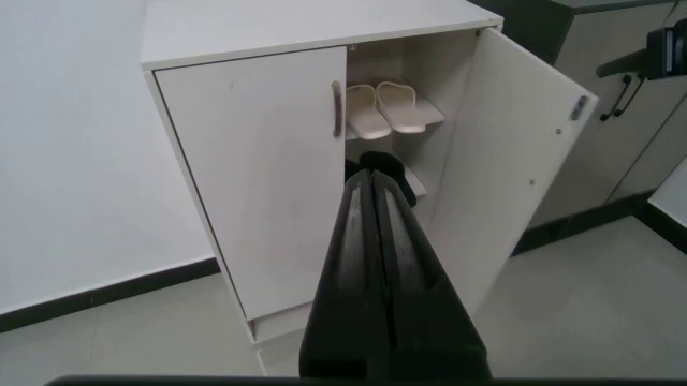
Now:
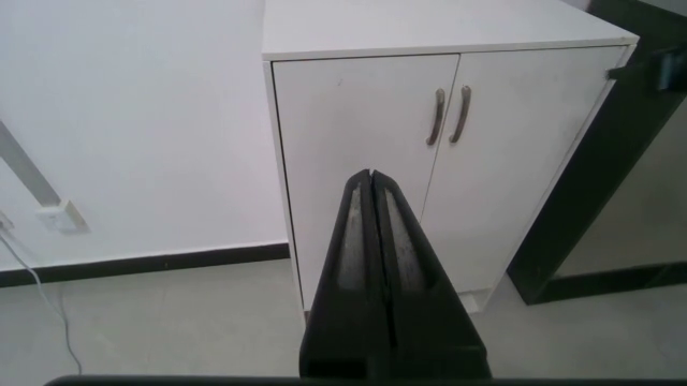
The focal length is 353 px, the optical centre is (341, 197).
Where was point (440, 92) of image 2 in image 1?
[336, 84]
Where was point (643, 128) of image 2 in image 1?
hidden
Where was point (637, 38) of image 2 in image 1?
[501, 18]
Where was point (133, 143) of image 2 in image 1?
[26, 174]
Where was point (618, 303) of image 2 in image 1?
[540, 259]
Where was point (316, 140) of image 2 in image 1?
[219, 147]
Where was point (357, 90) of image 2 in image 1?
[252, 91]
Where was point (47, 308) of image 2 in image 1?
out of view
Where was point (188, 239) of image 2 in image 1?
[113, 269]
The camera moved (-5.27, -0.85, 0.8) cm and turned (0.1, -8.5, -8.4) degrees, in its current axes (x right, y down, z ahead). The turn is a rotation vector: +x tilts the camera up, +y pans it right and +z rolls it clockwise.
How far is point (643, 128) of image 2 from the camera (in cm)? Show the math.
In image 1: hidden, so can't triangulate
Estimated depth ≈ 69.5 cm
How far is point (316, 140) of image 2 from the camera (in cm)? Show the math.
In image 1: (219, 147)
Lens distortion: small
Without the rotation = (219, 147) rotated by (-0.1, 8.5, 8.4) degrees = (283, 137)
Shift in x = 283 - 316 = -33 px
Pixels from centre = 283 - 341 = -58 px
Depth = (focal length * move right - pixels from centre * move ahead) / shift = (353 * (-5.27) - (-58) * 0.8) / (-33) = (-1860.31 - (-46.4)) / (-33) = -1813.91 / (-33) = 55.0 cm
